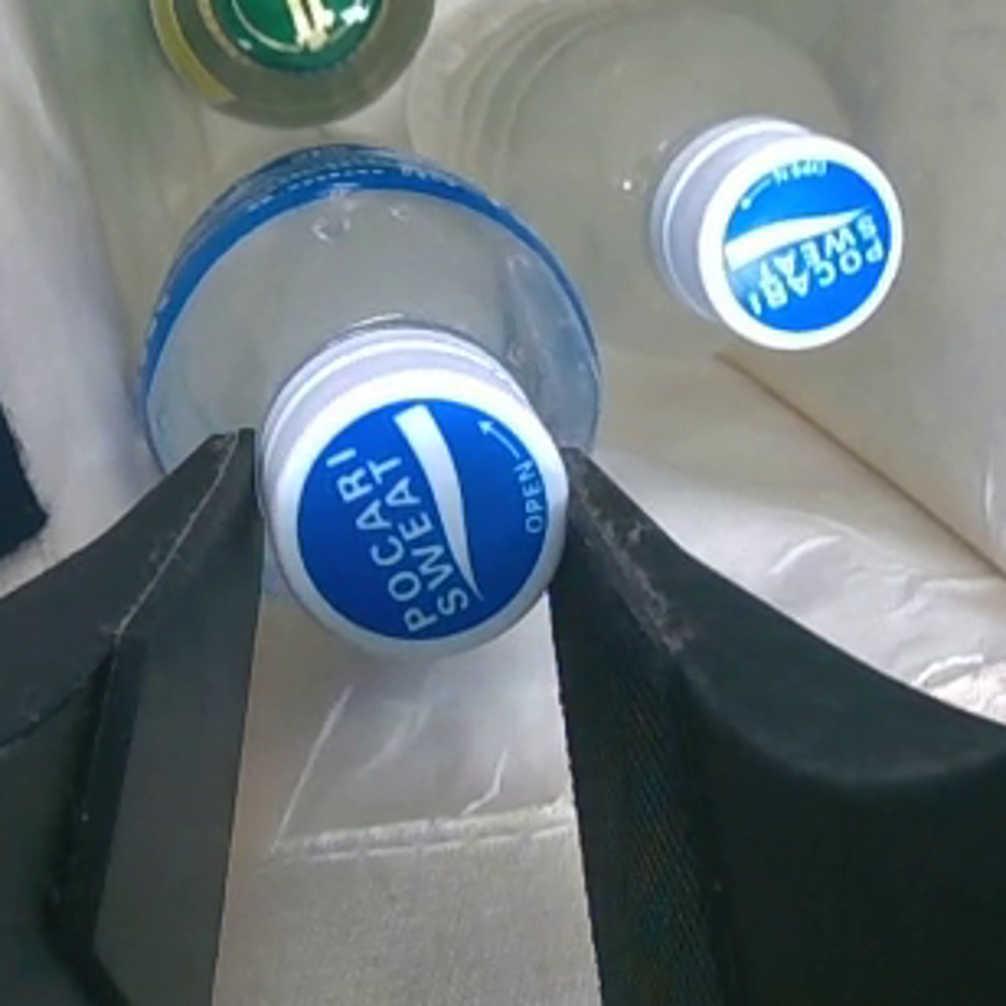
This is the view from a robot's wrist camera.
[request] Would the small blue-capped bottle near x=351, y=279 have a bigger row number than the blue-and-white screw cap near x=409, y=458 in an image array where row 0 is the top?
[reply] No.
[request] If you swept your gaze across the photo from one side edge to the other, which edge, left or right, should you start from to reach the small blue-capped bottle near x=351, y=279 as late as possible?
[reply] Right.
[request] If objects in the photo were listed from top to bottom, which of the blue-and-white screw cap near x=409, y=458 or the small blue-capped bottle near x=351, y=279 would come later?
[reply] The blue-and-white screw cap.
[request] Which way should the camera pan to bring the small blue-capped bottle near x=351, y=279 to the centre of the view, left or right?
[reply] Left.
